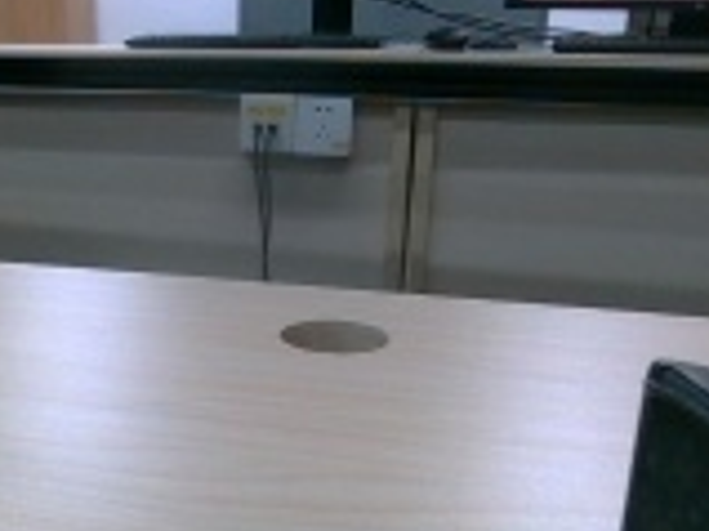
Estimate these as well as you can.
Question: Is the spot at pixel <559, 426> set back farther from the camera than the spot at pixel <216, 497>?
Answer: Yes

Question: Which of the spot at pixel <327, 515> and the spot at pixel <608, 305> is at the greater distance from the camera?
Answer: spot at pixel <608, 305>

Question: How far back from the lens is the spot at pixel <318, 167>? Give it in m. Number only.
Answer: 1.51

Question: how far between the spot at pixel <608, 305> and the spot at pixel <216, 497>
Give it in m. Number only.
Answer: 1.29

